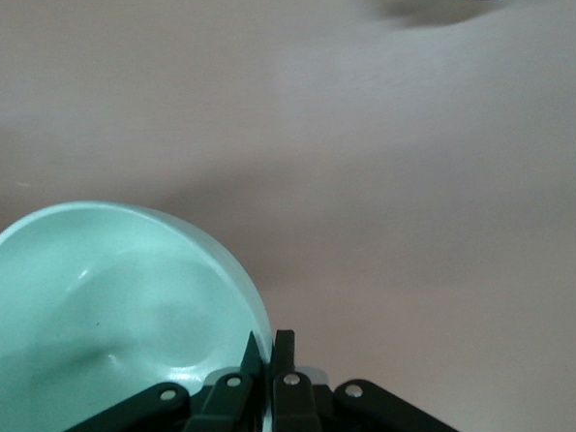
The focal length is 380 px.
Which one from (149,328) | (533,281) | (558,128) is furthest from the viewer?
(533,281)

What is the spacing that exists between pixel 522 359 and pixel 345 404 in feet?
1.223

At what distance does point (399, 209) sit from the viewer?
1.144 ft

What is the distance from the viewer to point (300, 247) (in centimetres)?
36.3

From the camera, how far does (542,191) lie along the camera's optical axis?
0.338 m

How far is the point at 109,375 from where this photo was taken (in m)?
0.194

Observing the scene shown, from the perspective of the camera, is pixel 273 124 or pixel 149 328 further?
pixel 273 124

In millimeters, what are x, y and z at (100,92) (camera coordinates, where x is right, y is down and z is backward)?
(-168, -110, -336)

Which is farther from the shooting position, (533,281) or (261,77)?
(533,281)

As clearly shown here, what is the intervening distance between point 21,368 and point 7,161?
26.7 centimetres

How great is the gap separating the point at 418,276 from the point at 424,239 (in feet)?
0.125

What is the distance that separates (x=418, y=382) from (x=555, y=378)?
143 millimetres

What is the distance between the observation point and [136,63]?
32.8cm

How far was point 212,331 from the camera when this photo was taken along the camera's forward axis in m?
0.200

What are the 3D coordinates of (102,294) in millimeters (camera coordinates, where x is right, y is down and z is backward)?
(-96, 41, -195)

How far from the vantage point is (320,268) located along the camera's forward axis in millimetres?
368

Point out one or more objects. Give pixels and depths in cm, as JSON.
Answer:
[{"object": "green bowl", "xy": [111, 310], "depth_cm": 19.8}]

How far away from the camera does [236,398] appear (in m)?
0.108
